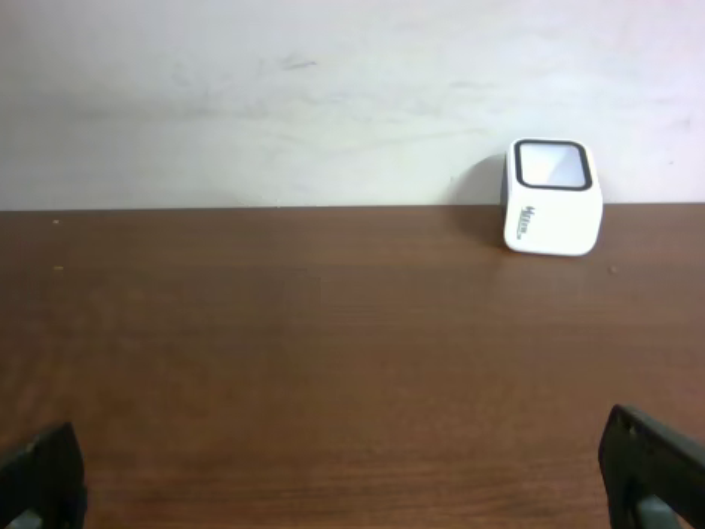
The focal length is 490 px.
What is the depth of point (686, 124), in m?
0.572
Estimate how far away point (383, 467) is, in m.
0.291
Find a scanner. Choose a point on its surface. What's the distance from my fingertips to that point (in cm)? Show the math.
Where the fingertips would meet: at (325, 445), depth ≈ 9.5 cm
Scanner: at (552, 199), depth ≈ 48.6 cm
Ahead = object depth - fingertip depth = 48.6 - 9.5 = 39.1 cm
Right of the fingertips ≈ 22.2 cm
Down from the fingertips ≈ -10.6 cm
Total distance = √(ahead² + right² + down²) = √(39.1² + 22.2² + (-10.6)²) = 46.2 cm
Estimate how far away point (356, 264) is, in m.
0.501
